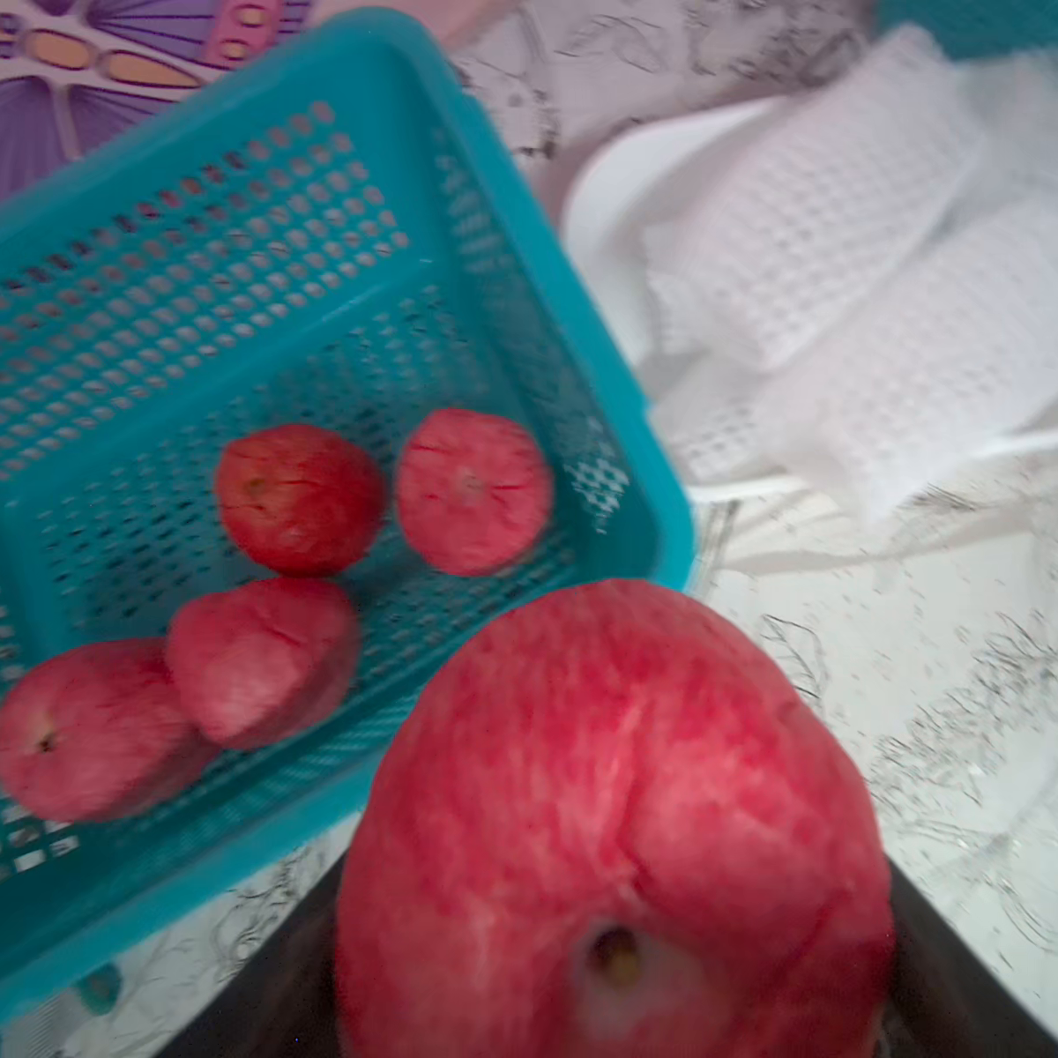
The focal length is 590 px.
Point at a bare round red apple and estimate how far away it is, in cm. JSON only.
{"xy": [613, 887], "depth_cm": 5.9}
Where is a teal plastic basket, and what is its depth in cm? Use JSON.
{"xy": [295, 258], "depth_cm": 29.6}
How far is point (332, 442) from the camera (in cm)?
26.3
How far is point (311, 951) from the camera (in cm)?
6.3
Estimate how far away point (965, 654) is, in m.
0.282
